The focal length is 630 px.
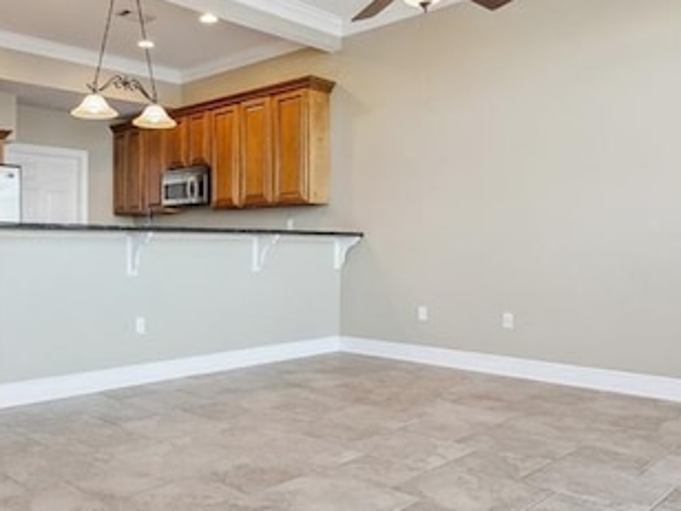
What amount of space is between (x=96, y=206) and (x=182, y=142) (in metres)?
1.79

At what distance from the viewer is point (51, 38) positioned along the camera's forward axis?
18.8 ft

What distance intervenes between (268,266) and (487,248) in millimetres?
1719

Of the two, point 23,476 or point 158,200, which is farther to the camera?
point 158,200

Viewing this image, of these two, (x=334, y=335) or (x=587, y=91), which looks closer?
(x=587, y=91)

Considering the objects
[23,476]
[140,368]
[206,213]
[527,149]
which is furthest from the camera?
[206,213]

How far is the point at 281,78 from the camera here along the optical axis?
6.39 metres

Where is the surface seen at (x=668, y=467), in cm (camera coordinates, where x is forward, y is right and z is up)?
(309, 139, -92)

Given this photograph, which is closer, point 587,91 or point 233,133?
point 587,91

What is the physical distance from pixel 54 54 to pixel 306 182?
293 cm

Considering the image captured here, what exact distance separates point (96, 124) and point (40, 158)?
885 mm

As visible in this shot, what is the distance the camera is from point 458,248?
528 cm

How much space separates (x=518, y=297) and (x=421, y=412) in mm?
1565

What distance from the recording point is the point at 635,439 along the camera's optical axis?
138 inches

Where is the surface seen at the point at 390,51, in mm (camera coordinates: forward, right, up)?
(5620, 392, 1794)

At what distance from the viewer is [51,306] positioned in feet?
11.8

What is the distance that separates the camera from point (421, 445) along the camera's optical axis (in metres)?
3.18

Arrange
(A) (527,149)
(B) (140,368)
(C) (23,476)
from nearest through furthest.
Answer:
1. (C) (23,476)
2. (B) (140,368)
3. (A) (527,149)

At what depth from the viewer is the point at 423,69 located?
542 cm

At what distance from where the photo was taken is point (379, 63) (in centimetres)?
569

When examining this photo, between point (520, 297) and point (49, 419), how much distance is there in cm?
342

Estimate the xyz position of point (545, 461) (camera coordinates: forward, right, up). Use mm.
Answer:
(3073, 882, -920)

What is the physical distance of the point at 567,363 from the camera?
15.7 feet
